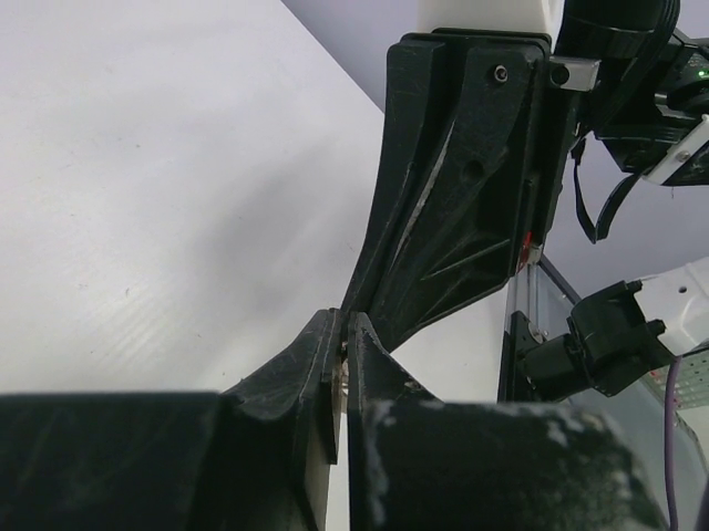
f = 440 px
Camera-to-pixel [639, 343] range? Reply in plain English.
Answer:
Somewhere near 38.7 centimetres.
What is the depth value of pixel [500, 250]? Reply in plain English.
Answer:
Approximately 18.1 centimetres.
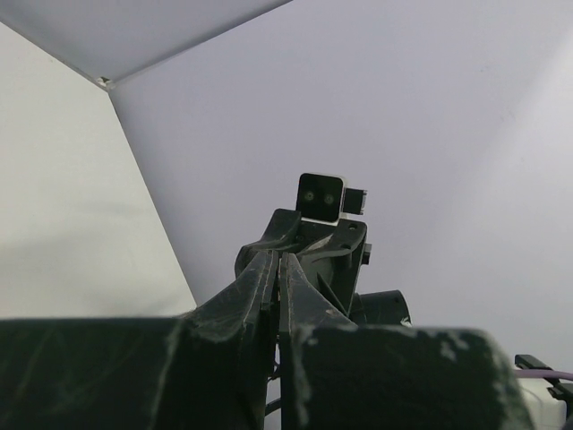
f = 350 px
Camera-to-pixel [346, 232] range? Reply in plain English.
Answer:
Somewhere near 25.6 centimetres.
What is the depth value of pixel [375, 166]? Reply in plain English.
Answer:
Approximately 64.0 centimetres.
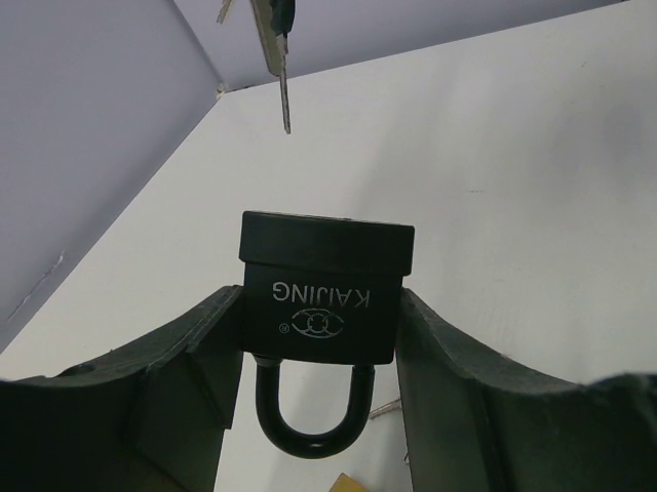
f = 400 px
Camera-to-pixel [353, 411] range? Reply in plain English.
Answer:
Somewhere near 14.0 centimetres.
What is the depth value of pixel [76, 57]? Reply in plain English.
Answer:
Approximately 55.7 centimetres.
